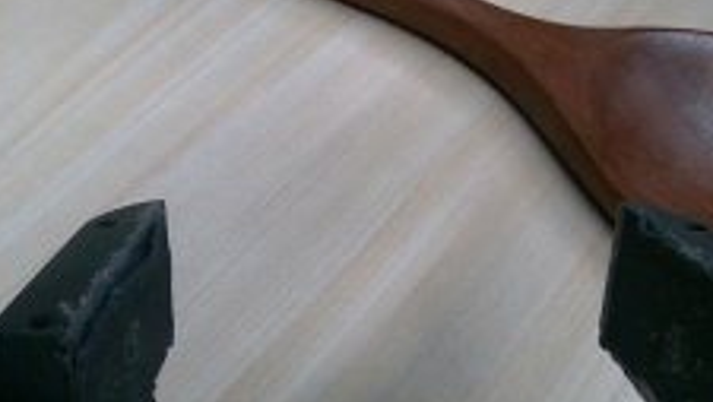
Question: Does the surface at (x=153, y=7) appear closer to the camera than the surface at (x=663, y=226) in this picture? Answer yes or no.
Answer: no

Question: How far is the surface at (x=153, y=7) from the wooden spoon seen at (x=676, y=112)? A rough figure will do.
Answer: about 13 centimeters

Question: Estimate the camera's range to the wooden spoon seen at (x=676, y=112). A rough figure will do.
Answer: about 17 centimeters

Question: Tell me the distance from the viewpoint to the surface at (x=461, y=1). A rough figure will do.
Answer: about 18 centimeters

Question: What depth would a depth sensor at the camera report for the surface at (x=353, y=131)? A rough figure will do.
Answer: about 17 centimeters

